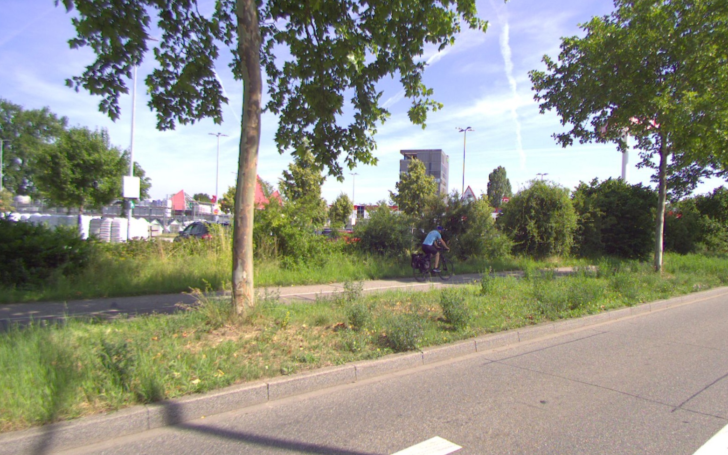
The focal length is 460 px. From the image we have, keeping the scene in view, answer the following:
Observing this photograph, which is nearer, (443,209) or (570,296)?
(570,296)

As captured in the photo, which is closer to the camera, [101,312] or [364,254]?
[101,312]

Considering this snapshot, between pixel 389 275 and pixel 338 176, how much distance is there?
7242mm

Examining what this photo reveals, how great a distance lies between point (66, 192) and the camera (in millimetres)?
29358

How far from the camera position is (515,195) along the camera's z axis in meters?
23.7

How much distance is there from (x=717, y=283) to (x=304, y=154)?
1262 centimetres

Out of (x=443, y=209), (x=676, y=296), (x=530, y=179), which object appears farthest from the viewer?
(x=530, y=179)

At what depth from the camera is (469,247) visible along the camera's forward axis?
68.5 ft

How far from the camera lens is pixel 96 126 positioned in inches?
1202

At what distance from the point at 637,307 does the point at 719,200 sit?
147 ft

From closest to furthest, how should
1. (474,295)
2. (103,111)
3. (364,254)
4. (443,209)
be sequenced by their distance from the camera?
(103,111), (474,295), (364,254), (443,209)

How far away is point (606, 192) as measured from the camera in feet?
95.3

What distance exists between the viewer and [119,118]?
307 inches

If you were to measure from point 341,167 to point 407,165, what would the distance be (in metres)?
20.3

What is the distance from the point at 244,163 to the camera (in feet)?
19.8

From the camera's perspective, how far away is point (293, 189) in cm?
2366

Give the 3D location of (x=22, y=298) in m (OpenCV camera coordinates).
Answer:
(-6.90, 1.39, 9.78)

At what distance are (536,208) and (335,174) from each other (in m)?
16.6

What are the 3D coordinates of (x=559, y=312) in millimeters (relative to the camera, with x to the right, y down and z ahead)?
(3364, 1410, 7739)

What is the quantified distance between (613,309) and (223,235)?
1108 cm

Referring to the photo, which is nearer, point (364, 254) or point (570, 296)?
point (570, 296)

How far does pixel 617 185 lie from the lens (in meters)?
28.8

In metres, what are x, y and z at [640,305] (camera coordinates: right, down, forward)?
(5.77, 1.56, 9.29)
